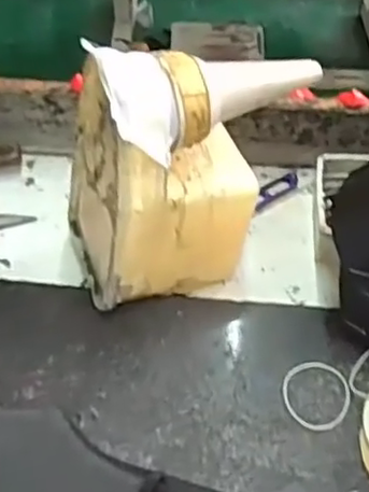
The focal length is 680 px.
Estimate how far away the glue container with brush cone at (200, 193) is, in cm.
55.2
